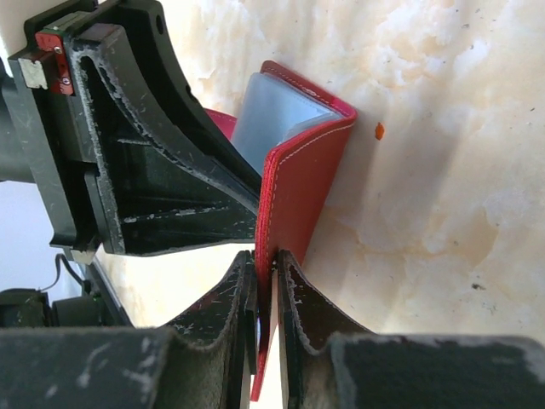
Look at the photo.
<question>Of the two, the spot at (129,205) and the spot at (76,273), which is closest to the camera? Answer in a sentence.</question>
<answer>The spot at (129,205) is the nearer one.</answer>
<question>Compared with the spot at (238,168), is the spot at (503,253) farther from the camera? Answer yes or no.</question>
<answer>no</answer>
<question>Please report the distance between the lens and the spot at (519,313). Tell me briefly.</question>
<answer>Estimated at 0.122m.</answer>
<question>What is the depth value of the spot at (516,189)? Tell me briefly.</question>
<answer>Looks like 0.121m.</answer>
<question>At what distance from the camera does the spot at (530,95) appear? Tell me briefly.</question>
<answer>0.116m or so.</answer>
